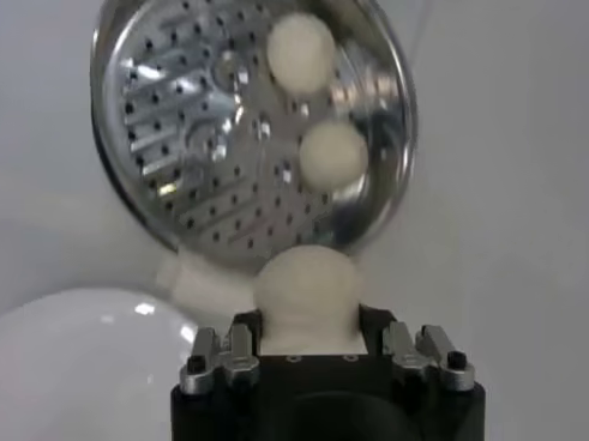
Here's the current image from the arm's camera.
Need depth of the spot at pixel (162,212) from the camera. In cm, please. approx. 35.6 cm
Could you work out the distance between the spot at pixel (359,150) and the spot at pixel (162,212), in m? approx. 0.199 m
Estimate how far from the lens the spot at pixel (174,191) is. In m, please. approx. 0.362 m
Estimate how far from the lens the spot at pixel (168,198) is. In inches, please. approx. 14.2 in
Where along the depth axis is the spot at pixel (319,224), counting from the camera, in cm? approx. 42.6 cm
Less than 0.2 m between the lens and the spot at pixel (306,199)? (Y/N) N
